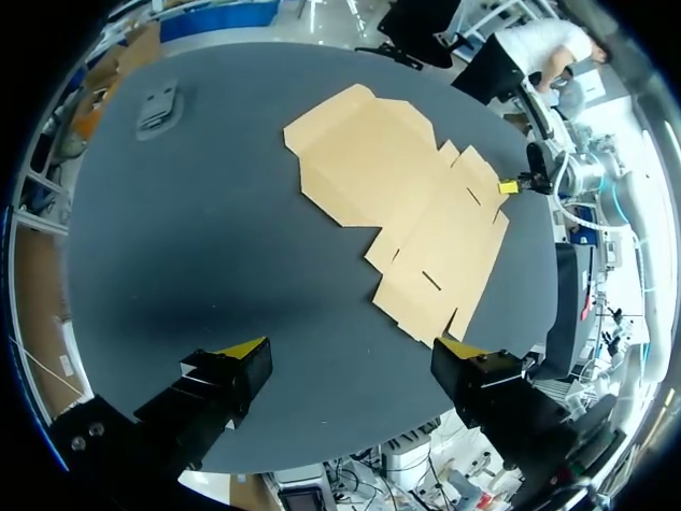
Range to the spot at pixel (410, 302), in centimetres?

Approximately 29.1 cm.

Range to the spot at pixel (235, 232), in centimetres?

Approximately 23.2 cm.

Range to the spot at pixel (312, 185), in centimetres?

Approximately 26.5 cm.

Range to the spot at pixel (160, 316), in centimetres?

Approximately 19.2 cm.

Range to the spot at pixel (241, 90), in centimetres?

Approximately 24.5 cm.

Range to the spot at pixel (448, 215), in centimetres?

Approximately 33.0 cm.

